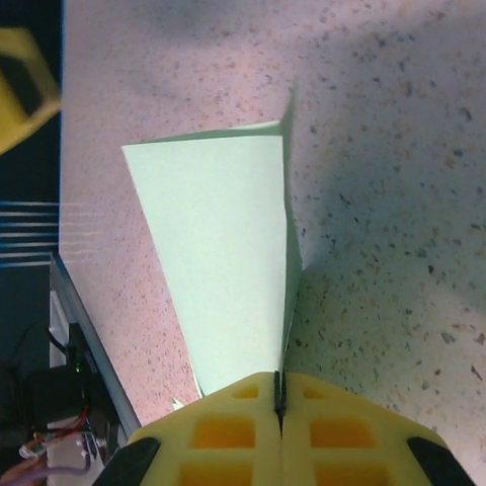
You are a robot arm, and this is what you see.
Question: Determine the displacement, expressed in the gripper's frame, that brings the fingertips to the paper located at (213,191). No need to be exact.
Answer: Shift 2 centimetres left, 4 centimetres up and 4 centimetres forward.

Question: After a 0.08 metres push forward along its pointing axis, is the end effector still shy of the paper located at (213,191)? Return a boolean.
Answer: false

